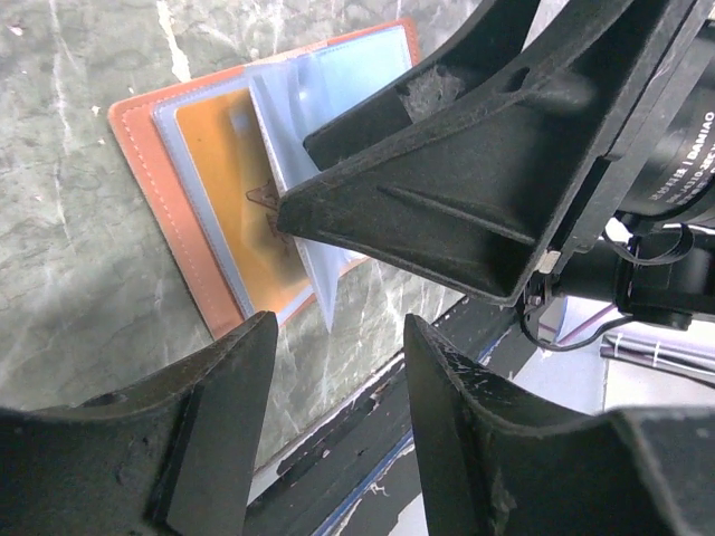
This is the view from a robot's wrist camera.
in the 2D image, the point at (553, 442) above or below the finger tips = below
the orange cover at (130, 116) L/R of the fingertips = left
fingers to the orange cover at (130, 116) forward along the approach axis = 5cm
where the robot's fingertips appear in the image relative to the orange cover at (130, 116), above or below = below
